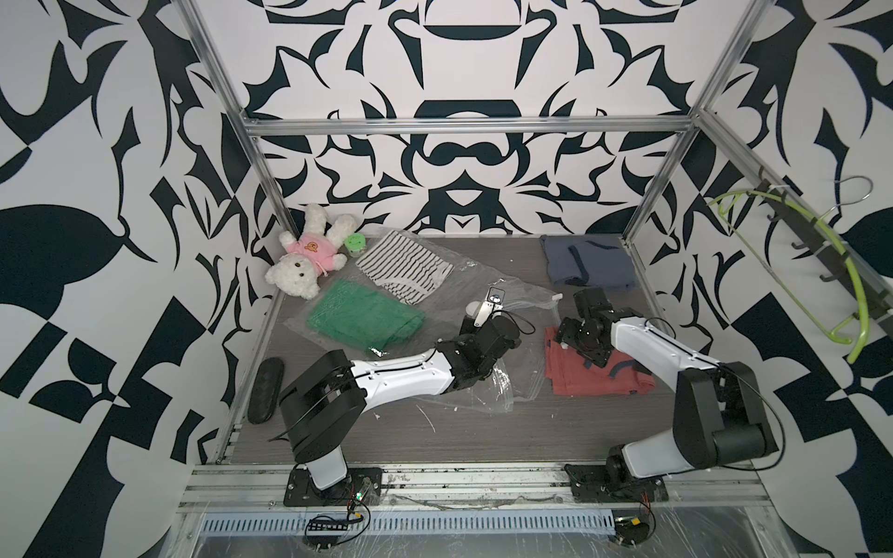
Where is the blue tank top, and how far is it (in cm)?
(577, 259), 114.7 cm
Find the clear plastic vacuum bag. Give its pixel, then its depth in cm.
(406, 295), 105.2 cm
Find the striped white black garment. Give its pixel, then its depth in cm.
(413, 272), 111.6 cm
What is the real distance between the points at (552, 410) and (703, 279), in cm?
52.5
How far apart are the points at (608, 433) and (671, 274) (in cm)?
50.4
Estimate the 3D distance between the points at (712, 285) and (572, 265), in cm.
36.7
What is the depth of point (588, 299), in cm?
74.9
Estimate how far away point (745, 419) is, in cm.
45.2
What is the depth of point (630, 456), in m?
0.643
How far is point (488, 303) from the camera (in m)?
0.720
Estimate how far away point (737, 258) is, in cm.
81.0
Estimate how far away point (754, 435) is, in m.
0.448
